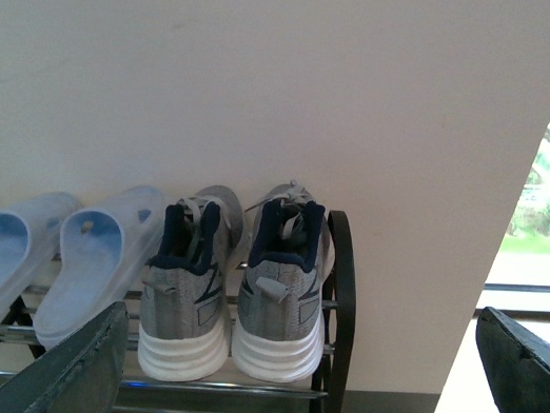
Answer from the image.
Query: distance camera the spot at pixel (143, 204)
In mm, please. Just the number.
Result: 466
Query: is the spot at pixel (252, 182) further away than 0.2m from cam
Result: Yes.
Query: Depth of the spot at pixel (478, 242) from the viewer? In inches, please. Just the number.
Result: 22
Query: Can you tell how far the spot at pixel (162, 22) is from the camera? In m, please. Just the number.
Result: 0.44
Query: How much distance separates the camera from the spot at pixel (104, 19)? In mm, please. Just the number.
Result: 445
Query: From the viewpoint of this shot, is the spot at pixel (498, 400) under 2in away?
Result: No.
